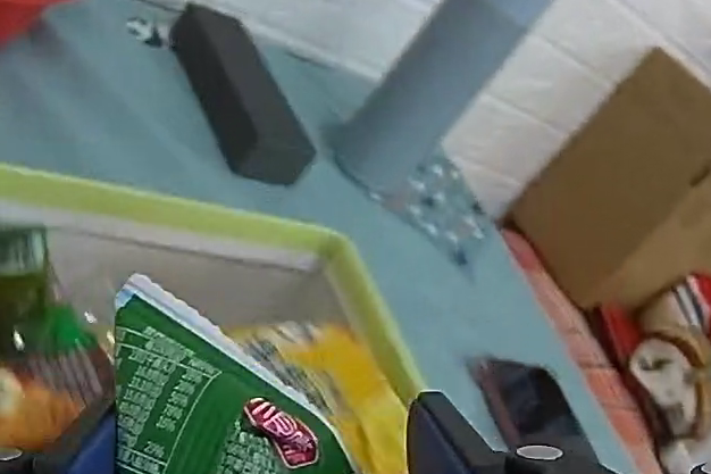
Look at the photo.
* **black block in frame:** yes
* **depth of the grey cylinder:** 54.7 cm
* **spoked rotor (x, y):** not visible
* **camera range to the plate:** no plate visible
